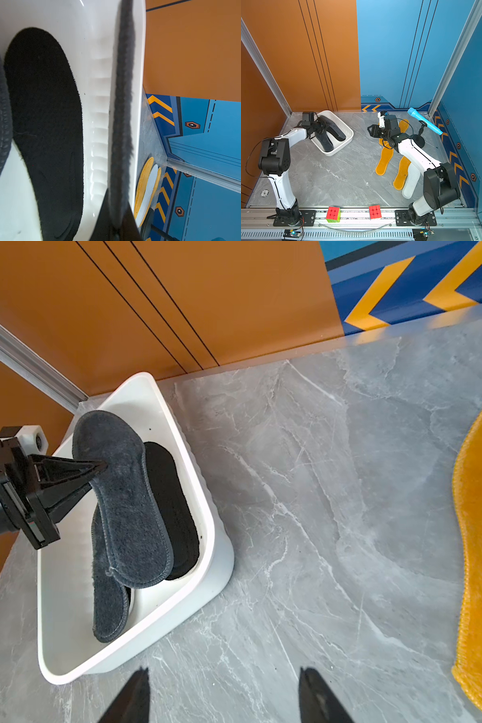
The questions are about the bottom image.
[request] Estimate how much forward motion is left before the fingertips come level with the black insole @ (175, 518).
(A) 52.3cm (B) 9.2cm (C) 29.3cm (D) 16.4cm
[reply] C
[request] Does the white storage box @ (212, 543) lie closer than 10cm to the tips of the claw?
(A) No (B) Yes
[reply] A
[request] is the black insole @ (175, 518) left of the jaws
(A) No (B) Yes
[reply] B
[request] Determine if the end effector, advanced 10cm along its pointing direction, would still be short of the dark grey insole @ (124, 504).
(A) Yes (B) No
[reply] A
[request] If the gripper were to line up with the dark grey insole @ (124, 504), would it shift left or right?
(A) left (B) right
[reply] A
